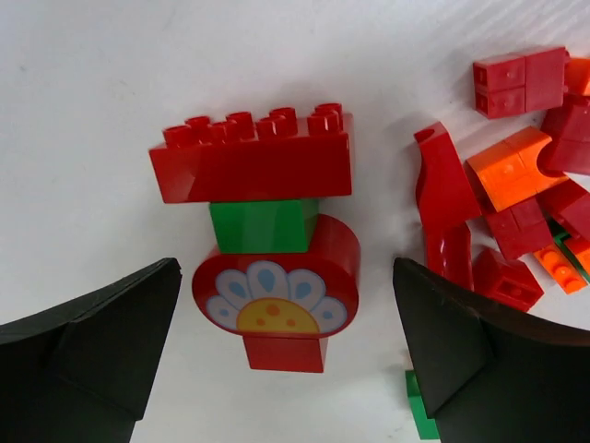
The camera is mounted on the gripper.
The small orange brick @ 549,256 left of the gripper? no
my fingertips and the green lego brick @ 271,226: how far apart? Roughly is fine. about 4 centimeters
